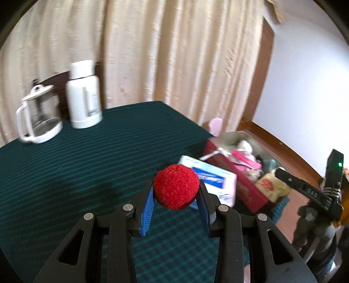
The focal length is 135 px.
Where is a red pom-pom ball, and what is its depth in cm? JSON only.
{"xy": [176, 187], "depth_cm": 9.6}
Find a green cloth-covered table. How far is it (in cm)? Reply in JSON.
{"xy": [87, 156], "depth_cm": 30.7}
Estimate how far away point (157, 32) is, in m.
0.498
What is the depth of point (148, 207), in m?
0.082
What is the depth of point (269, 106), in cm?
191.1
